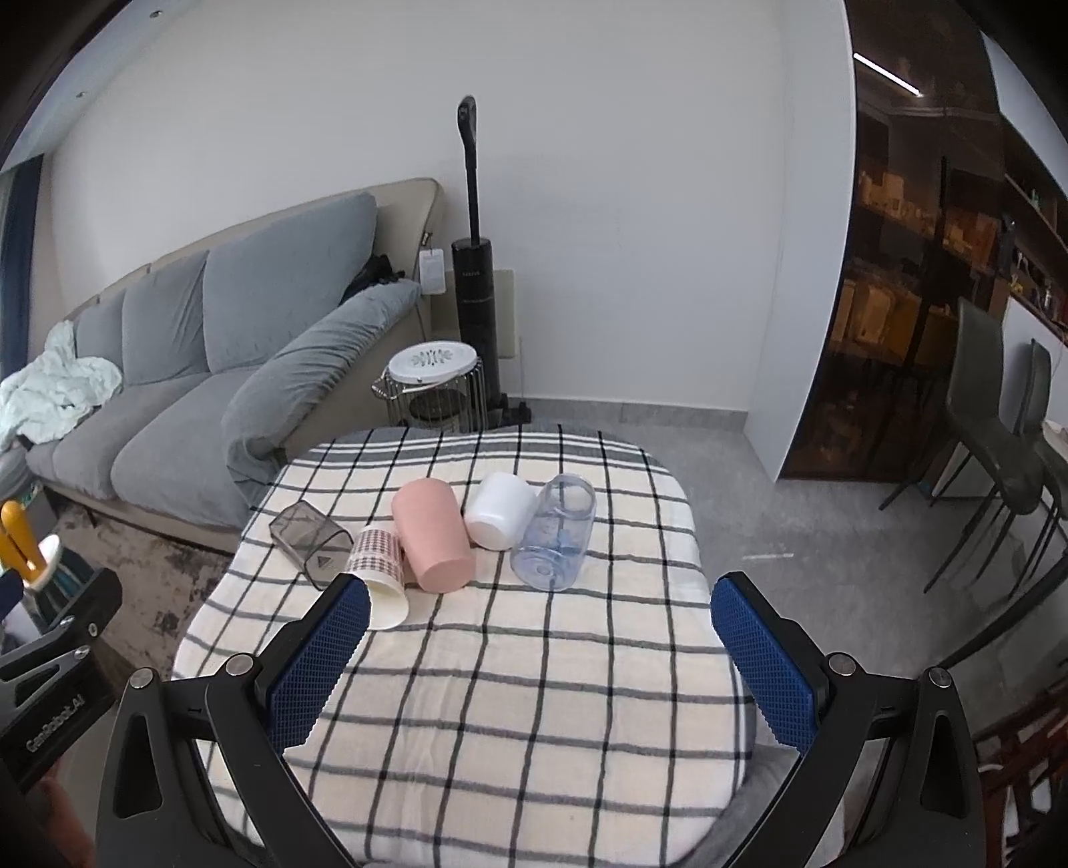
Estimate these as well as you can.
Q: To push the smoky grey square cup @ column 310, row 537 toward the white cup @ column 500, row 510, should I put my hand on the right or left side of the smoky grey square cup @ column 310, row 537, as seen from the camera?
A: Left
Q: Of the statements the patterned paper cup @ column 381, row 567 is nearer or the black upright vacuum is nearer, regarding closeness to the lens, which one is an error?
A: The black upright vacuum is nearer
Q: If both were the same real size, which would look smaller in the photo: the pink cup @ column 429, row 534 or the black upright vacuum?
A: The black upright vacuum
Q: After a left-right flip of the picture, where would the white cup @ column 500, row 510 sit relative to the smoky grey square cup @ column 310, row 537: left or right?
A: Left
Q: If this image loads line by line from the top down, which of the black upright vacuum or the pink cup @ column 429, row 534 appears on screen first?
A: The black upright vacuum
